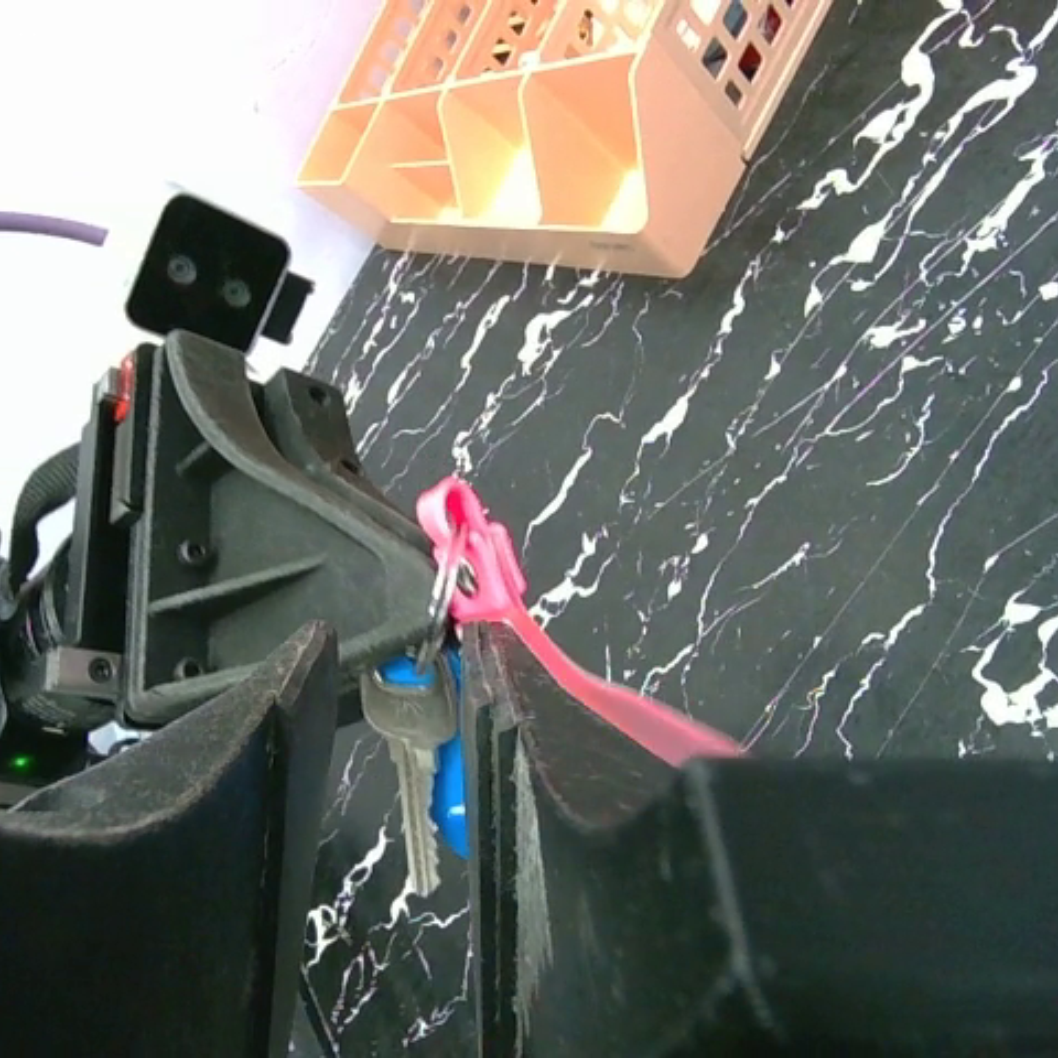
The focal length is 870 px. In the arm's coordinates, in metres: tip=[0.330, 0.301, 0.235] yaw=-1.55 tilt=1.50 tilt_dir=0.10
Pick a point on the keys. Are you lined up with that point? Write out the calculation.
Keys: pixel (411, 772)
Spot straight below the gripper: (900, 845)
Offset right in the image ~ -0.025 m
Offset up in the image ~ -0.011 m (measured in the arm's xy plane; from this camera angle, the point appears above the landing spot)
Image right, in the arm's axes = (cos(yaw), sin(yaw)) = (cos(-1.55), sin(-1.55)) = (0.021, -1.000)
Image up, in the arm's axes = (-sin(yaw), cos(yaw)) = (1.000, 0.021)
Move = offset right * image right + offset up * image up = -0.025 * (0.021, -1.000) + (-0.011) * (1.000, 0.021) = (-0.012, 0.025) m
New position = tip + move = (0.330, 0.301) + (-0.012, 0.025) = (0.318, 0.326) m
Distance to move = sqrt((-0.012)**2 + 0.025**2) = 0.028 m
Lined up (within 0.02 m)? 0.028 >= 0.02, so no
